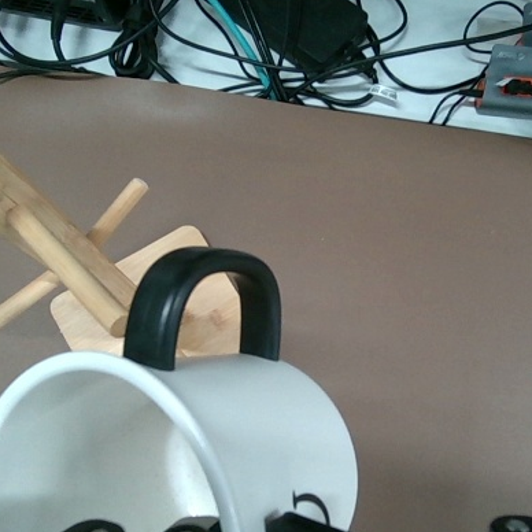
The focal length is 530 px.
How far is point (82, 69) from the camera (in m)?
0.57
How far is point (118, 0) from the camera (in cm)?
56.9
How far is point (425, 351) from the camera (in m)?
0.52
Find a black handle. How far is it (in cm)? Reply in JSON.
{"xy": [163, 291], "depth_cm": 13.0}
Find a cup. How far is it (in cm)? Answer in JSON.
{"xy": [143, 439], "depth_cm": 19.3}
